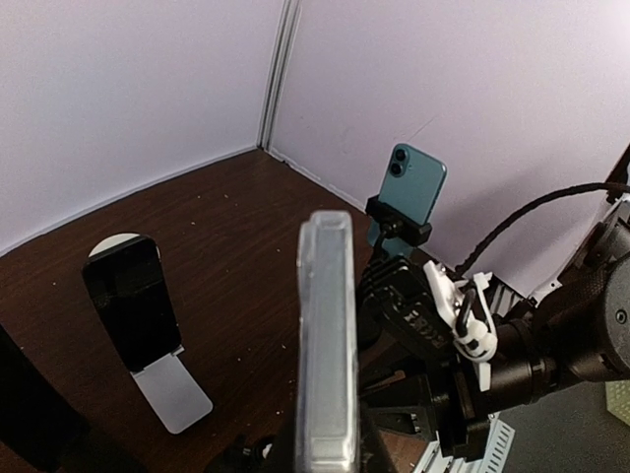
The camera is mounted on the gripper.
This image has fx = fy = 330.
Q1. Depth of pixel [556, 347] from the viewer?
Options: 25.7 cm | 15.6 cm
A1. 15.6 cm

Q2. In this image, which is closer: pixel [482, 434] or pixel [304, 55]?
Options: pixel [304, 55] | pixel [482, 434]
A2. pixel [482, 434]

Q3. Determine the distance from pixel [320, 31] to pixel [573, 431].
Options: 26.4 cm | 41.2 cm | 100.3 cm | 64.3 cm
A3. 100.3 cm

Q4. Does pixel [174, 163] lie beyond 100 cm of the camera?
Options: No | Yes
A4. No

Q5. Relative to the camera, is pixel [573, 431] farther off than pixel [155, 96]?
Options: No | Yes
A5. No

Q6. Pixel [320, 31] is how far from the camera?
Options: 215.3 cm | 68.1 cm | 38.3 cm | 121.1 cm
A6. 68.1 cm

